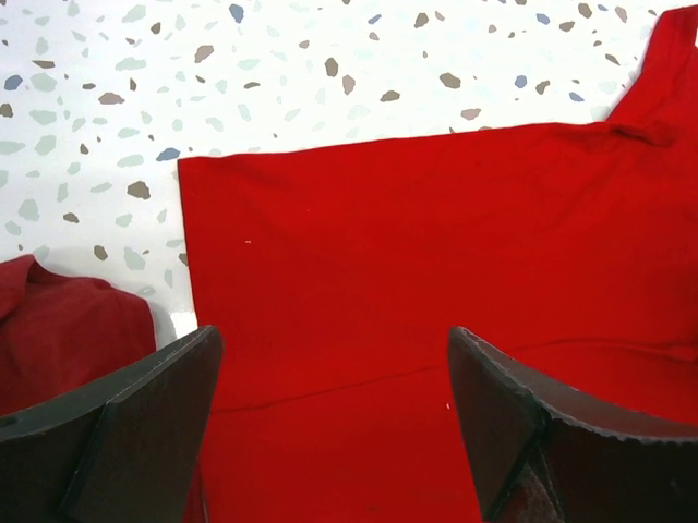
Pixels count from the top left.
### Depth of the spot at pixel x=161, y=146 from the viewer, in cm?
35.6 centimeters

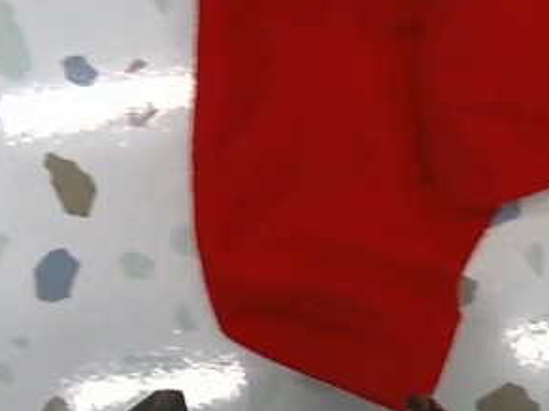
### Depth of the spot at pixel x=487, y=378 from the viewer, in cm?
19.4 centimeters

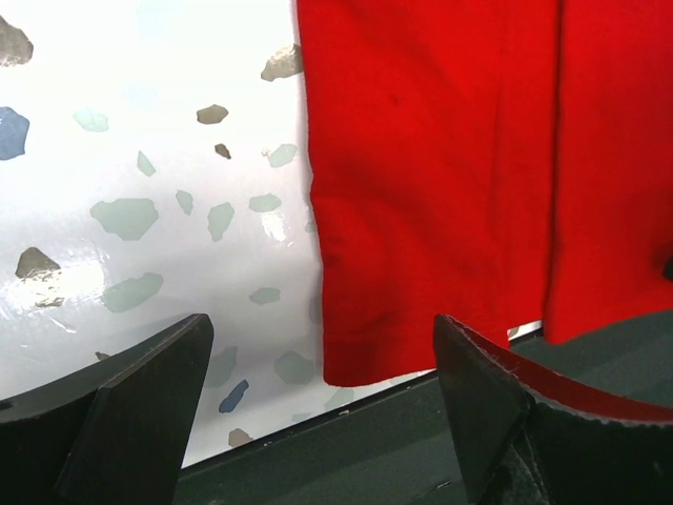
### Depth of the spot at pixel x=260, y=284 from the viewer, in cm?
15.7 centimeters

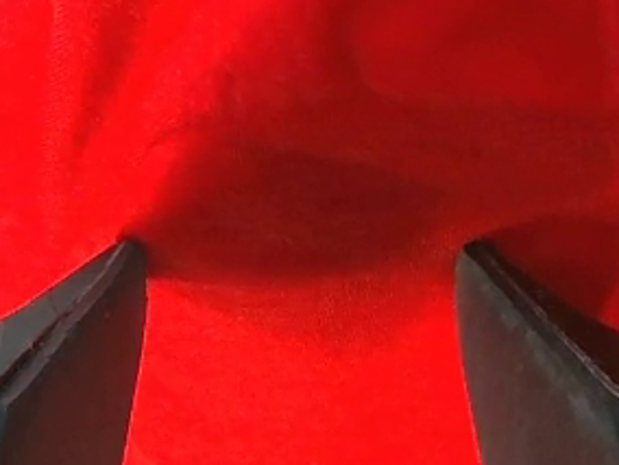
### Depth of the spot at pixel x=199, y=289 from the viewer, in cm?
15.7 centimeters

